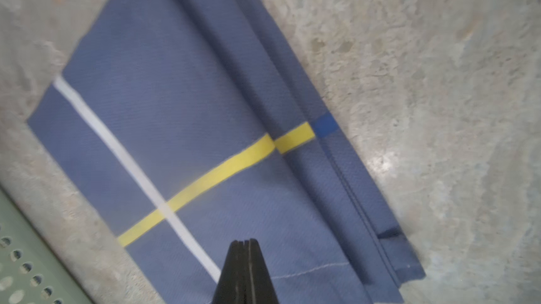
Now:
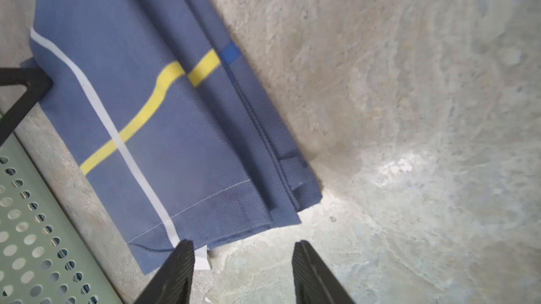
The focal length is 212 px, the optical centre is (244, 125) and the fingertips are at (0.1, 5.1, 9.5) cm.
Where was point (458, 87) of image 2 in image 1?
[539, 213]
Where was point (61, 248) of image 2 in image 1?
[55, 298]
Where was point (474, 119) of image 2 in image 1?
out of view
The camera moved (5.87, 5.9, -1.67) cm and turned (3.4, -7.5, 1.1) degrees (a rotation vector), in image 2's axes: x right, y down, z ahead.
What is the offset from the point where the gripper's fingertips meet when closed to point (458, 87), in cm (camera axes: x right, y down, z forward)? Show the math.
Same point in image 1: (539, 213)
Lens distortion: small
With the camera's turn undone = (539, 213) rotated by (-3.4, 7.5, -1.1) degrees = (654, 244)
Shift in x = 654 − 458 = 196 px
Pixels from centre = 654 − 244 = 410 px
Depth = (focal length × move right − pixels from centre × move ahead) ÷ shift = (212 × 5.87 − 410 × (-1.67)) ÷ 196 = (1244.44 − (-684.7)) ÷ 196 = 1929.14 ÷ 196 = 9.8 cm
Right of the camera = (x − centre x) × depth ÷ focal length = (458 − 244) × 9.8 ÷ 212 = 9.9 cm
Down from the camera = (y − centre y) × depth ÷ focal length = (87 − 125) × 9.8 ÷ 212 = -1.8 cm
Offset = (right, down, depth) − fingertips = (9.9, -1.8, 9.8) − (0.1, 5.1, 9.5) = (9.8, -6.9, 0.3) cm
Would the fingertips close on that exact spot? no
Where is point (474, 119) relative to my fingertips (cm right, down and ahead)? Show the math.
Same point in image 1: out of view, so can't triangulate
Depth ≈ 9.8 cm
Right of the camera = (x − centre x) × depth ÷ focal length = (474 − 244) × 9.8 ÷ 212 = 10.6 cm
Down from the camera = (y − centre y) × depth ÷ focal length = (119 − 125) × 9.8 ÷ 212 = -0.3 cm
Offset = (right, down, depth) − fingertips = (10.6, -0.3, 9.8) − (0.1, 5.1, 9.5) = (10.5, -5.4, 0.3) cm
Would the fingertips close on that exact spot? no
